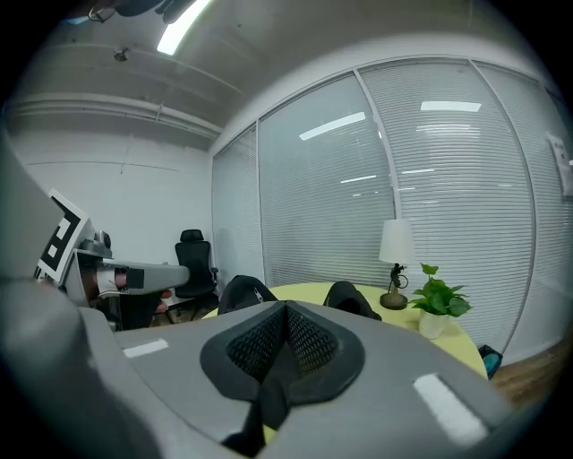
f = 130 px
The photo places the surface at (332, 125) at a depth of 86.2 cm.
Of the two, the surface at (165, 220) and the surface at (379, 137), the farther is the surface at (165, 220).
Between the surface at (403, 268) and the surface at (254, 246), the one closer to the camera is the surface at (403, 268).
Relative to the camera, the surface at (328, 108) sits at a depth of 86.8 cm.
